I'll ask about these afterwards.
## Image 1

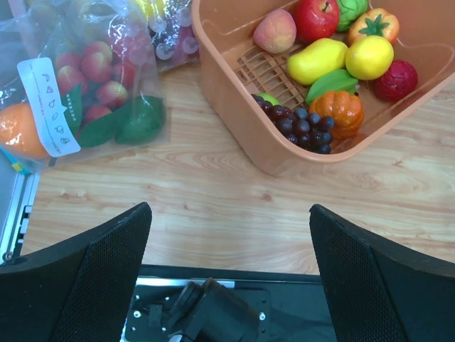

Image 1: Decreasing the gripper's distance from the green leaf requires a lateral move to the left.
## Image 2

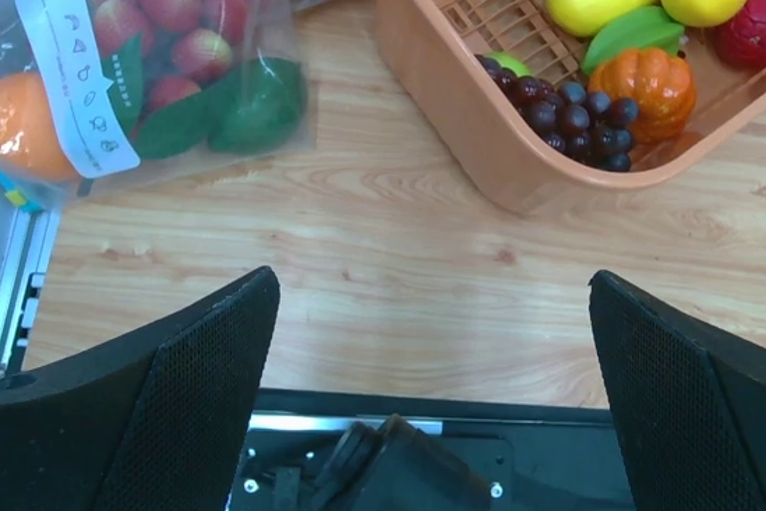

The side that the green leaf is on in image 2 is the left.
